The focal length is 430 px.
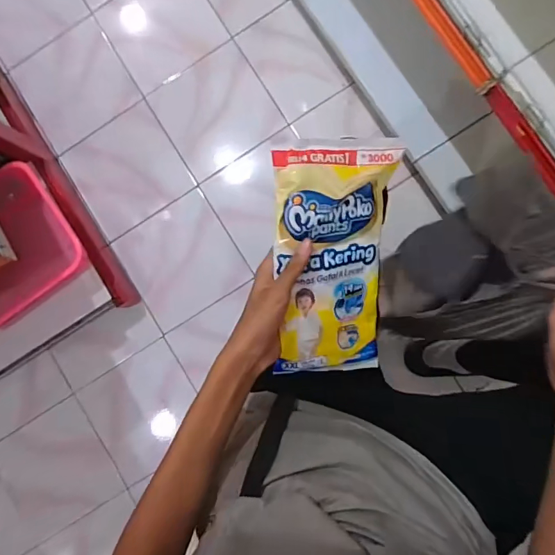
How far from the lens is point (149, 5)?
1189mm

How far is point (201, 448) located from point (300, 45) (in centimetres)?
106.6

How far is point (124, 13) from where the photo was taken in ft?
3.883

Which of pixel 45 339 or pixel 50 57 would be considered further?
pixel 50 57

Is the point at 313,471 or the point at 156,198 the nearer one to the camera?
the point at 313,471

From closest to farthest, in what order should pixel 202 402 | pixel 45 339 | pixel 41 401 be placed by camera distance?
pixel 202 402 < pixel 45 339 < pixel 41 401

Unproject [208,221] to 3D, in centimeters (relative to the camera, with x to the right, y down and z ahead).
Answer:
(-18.7, -15.2, 116.5)

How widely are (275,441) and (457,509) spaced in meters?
0.235

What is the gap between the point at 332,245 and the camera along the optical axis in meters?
0.485

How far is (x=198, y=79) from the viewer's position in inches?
47.19

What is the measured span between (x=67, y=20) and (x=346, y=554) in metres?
1.403

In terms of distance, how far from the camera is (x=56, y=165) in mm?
1171

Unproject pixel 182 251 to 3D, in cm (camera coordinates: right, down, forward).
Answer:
(-25.8, -7.1, 117.2)

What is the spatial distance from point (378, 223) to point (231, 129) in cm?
80.7

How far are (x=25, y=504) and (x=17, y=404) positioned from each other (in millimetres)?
266

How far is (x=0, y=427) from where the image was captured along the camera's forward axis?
3.973ft

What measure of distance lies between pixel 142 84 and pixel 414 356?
101.9 centimetres

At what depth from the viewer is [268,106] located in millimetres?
1171

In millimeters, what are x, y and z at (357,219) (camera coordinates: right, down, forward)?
(90, -65, 483)

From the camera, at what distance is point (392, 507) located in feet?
1.547

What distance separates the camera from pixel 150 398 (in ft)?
3.902

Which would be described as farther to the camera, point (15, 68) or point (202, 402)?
point (15, 68)

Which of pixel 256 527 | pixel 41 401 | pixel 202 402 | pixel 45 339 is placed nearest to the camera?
pixel 256 527
